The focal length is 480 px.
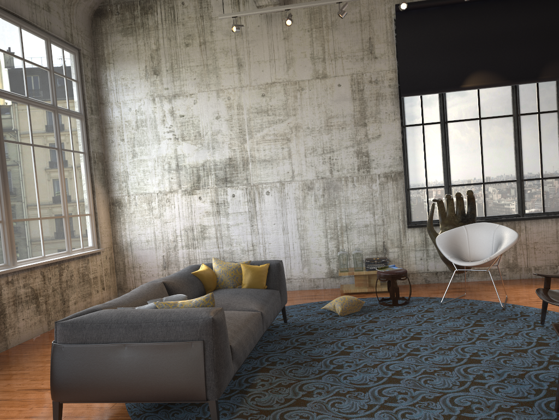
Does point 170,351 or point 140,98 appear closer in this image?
point 170,351

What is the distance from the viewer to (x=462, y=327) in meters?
5.34

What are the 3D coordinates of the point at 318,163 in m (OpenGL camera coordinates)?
(0.65, 1.03, -8.10)

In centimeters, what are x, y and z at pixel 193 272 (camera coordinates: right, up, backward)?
(-100, -54, -561)

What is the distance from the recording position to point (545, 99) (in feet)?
25.0

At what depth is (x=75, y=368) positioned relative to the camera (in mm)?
3432

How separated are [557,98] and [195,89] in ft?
19.2

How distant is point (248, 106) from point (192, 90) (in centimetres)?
102

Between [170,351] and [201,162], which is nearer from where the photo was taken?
[170,351]

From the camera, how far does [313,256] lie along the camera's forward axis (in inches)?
323

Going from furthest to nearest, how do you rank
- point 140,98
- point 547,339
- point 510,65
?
point 140,98 → point 510,65 → point 547,339

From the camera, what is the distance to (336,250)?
815 cm

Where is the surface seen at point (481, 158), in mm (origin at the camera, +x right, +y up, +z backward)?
(3264, 1076, -7808)

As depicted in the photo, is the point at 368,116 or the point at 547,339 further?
the point at 368,116

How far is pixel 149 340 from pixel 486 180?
6358mm

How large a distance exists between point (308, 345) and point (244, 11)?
486 centimetres

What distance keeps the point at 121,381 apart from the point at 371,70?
633 centimetres

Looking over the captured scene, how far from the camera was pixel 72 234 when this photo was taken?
7643 mm

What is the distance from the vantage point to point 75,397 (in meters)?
3.44

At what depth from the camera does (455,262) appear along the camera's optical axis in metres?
6.25

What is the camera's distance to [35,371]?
5.01 metres

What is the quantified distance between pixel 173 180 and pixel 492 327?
560cm

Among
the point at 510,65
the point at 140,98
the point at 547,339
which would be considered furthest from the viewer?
the point at 140,98
